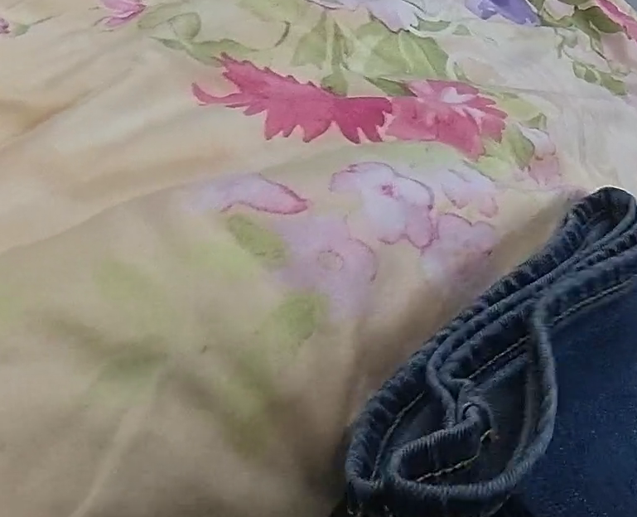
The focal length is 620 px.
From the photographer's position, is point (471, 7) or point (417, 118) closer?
point (417, 118)

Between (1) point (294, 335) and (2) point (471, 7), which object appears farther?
(2) point (471, 7)

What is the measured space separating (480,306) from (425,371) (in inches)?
1.15

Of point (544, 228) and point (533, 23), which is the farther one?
point (533, 23)

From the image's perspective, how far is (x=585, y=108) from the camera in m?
0.320

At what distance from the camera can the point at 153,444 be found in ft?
0.355

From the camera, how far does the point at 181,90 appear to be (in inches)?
7.82

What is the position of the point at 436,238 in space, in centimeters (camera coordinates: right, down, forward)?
(3.2, -0.6, 16.7)

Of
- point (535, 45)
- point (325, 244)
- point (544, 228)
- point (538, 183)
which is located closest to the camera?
point (325, 244)

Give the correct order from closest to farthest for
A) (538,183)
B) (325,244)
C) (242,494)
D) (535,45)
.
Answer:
1. (242,494)
2. (325,244)
3. (538,183)
4. (535,45)

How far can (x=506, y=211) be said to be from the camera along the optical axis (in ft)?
0.632

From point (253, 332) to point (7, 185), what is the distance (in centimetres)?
8.3

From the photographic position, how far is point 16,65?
18.0 cm

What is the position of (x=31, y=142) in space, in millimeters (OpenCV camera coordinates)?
(-83, -35, 162)

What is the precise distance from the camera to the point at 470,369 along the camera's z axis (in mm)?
138

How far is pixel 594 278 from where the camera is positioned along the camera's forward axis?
0.527 ft

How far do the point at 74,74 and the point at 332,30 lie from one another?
125 mm

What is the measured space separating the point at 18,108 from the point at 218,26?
0.092m

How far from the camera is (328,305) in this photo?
5.43 inches

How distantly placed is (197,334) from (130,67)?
11.9 cm

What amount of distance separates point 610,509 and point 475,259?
92 mm

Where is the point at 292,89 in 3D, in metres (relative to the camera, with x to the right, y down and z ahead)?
(-0.011, -0.062, 0.223)

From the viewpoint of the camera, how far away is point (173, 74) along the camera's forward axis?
20.3 cm
